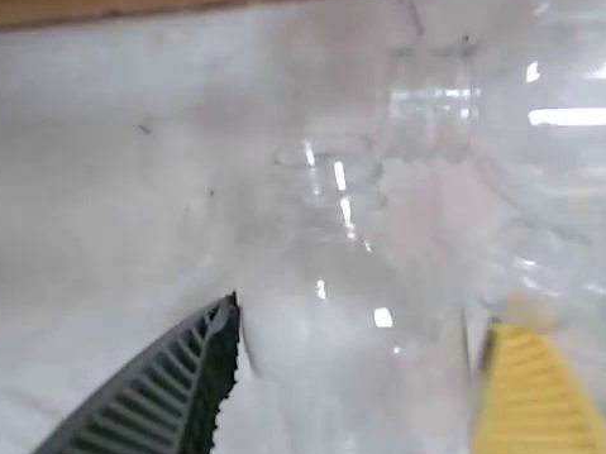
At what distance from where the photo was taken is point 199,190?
0.12m

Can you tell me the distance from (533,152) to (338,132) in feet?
0.13

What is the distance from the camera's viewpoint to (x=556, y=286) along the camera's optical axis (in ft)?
0.42

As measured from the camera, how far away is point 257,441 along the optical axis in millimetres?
143

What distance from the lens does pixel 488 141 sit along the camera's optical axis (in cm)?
11.7

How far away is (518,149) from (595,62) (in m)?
0.02

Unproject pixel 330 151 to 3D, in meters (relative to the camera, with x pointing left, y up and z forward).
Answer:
(-0.006, 0.016, 0.117)

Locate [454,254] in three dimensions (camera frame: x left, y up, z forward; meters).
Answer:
(-0.034, -0.006, 0.127)

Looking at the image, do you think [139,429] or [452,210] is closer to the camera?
[139,429]

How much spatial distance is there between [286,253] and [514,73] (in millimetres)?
59

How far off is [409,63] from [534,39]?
0.02m

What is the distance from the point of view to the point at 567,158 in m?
0.12

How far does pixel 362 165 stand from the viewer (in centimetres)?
11.9

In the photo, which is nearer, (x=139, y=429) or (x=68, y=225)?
(x=139, y=429)

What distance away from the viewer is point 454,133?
0.12 m

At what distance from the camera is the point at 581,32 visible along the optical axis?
0.11m

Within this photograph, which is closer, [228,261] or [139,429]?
[139,429]

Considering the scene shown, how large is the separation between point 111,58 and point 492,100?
7.5cm

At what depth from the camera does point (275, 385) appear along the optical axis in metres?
0.13

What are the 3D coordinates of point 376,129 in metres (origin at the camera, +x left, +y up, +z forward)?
(-0.015, 0.020, 0.117)

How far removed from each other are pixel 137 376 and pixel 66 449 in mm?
19
